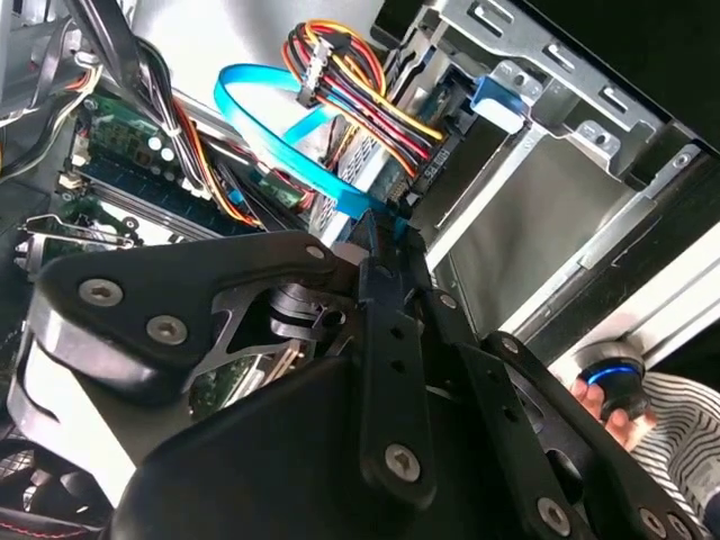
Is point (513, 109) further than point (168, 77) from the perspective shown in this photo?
No

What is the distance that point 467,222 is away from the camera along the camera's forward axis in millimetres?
172

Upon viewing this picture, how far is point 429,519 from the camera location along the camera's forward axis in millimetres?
64

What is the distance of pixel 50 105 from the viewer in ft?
0.92

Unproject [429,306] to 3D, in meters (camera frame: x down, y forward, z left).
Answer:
(0.010, 0.121, -0.019)

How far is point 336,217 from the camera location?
0.587 ft

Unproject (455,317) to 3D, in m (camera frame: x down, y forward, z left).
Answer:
(0.013, 0.120, -0.026)

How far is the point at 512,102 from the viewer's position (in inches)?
5.48

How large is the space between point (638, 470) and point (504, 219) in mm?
188

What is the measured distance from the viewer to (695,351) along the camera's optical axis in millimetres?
655

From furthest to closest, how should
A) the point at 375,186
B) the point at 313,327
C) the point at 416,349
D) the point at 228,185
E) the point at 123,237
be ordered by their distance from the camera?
the point at 123,237
the point at 228,185
the point at 375,186
the point at 313,327
the point at 416,349

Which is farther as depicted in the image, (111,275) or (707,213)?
(707,213)

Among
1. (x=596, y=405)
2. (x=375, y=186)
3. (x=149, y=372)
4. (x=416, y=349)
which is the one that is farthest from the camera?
(x=596, y=405)

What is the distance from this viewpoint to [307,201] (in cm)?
25.8

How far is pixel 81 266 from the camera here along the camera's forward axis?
0.07m

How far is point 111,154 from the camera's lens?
29.4cm

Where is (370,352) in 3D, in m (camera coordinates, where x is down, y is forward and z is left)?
(0.016, 0.082, -0.002)

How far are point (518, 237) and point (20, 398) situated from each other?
0.23 metres

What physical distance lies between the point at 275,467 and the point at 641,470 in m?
0.08

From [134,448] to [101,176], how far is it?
0.861 feet

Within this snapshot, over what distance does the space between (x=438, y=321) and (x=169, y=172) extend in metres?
0.24

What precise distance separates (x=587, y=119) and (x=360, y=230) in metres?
0.08
